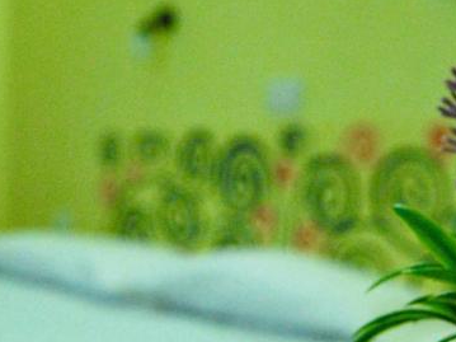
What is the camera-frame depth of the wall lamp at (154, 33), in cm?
328.3
